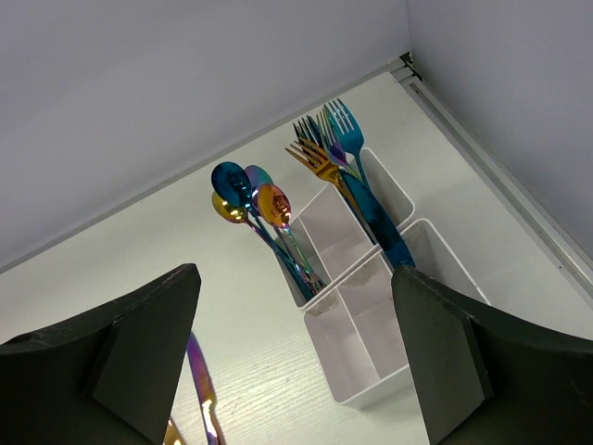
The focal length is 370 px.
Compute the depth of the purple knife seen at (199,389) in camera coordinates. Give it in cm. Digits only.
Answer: 44.1
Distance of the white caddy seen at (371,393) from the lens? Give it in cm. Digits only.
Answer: 32.0
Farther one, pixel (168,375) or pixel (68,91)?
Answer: pixel (68,91)
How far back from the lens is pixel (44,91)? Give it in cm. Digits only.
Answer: 50.8
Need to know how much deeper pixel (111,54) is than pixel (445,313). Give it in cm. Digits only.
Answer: 40.3
